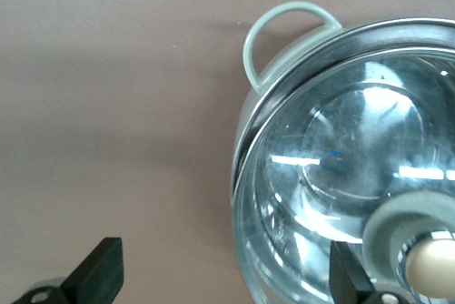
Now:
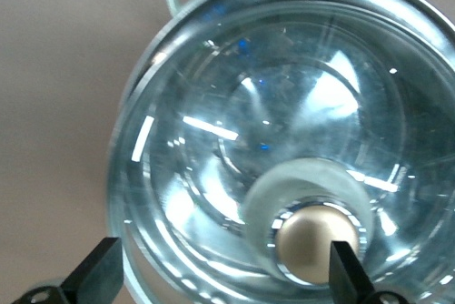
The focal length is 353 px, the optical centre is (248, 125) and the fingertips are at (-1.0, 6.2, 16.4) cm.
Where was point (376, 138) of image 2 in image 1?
[445, 136]
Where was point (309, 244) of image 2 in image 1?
[438, 273]
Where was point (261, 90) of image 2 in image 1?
[331, 120]
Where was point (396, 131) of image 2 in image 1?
out of view
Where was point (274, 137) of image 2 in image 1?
[351, 158]
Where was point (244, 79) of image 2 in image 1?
[315, 114]
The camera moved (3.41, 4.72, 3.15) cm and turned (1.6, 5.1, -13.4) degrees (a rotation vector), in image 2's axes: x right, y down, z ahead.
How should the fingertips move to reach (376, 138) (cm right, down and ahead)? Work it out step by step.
In image 1: (445, 136)
Lens distortion: small
Without the rotation = (445, 136) rotated by (-1.6, -5.1, 13.4) degrees = (398, 185)
Shift in y = 185 − 138 = 47 px
Pixels from centre = 185 − 125 = 60 px
Depth = (focal length × move down − pixels from centre × move ahead) ÷ shift = (353 × 4.72 − 60 × 3.15) ÷ 47 = (1666.16 − 189) ÷ 47 = 1477.16 ÷ 47 = 31.4 cm
Right of the camera = (x − centre x) × depth ÷ focal length = (376 − 248) × 31.4 ÷ 353 = 11.4 cm
Down from the camera = (y − centre y) × depth ÷ focal length = (138 − 125) × 31.4 ÷ 353 = 1.2 cm
Offset = (right, down, depth) − fingertips = (11.4, 1.2, 31.4) − (-1.0, 6.2, 16.4) = (12.4, -5.0, 15.0) cm
If I closed now, would that point be between the fingertips? no
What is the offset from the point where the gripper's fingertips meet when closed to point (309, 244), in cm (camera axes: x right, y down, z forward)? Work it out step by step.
In image 1: (438, 273)
Lens distortion: small
Without the rotation = (438, 273) rotated by (-1.6, -5.1, 13.4) degrees = (363, 314)
Shift in y = 314 − 244 = 70 px
Pixels from centre = 314 − 125 = 189 px
Depth = (focal length × move down − pixels from centre × move ahead) ÷ shift = (353 × 4.72 − 189 × 3.15) ÷ 70 = (1666.16 − 595.35) ÷ 70 = 1070.81 ÷ 70 = 15.3 cm
Right of the camera = (x − centre x) × depth ÷ focal length = (309 − 248) × 15.3 ÷ 353 = 2.6 cm
Down from the camera = (y − centre y) × depth ÷ focal length = (244 − 125) × 15.3 ÷ 353 = 5.2 cm
Offset = (right, down, depth) − fingertips = (2.6, 5.2, 15.3) − (-1.0, 6.2, 16.4) = (3.6, -1.0, -1.1) cm
If I closed now, would that point be between the fingertips? maybe
